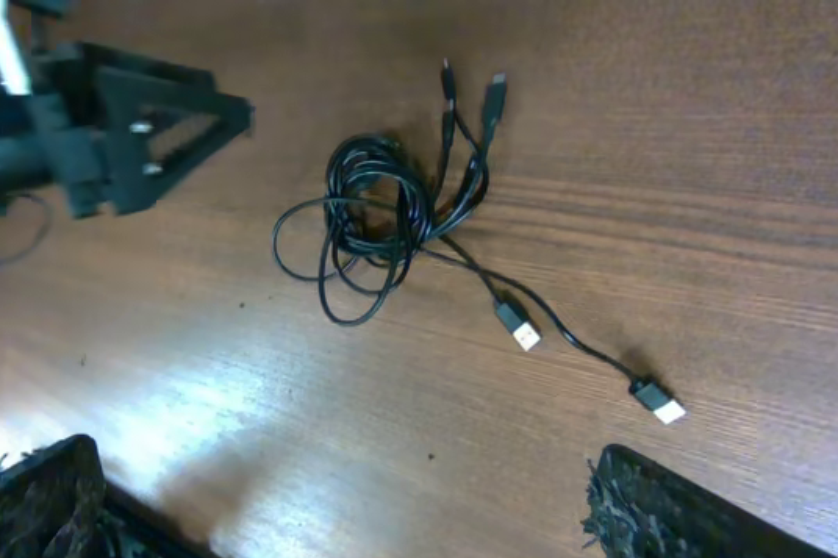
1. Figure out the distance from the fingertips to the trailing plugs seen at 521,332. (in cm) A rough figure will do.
23 centimetres
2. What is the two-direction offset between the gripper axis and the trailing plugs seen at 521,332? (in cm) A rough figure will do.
right: 10 centimetres, then down: 8 centimetres
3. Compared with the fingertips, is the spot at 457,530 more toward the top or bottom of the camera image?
bottom
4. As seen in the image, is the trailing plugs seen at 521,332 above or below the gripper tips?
above
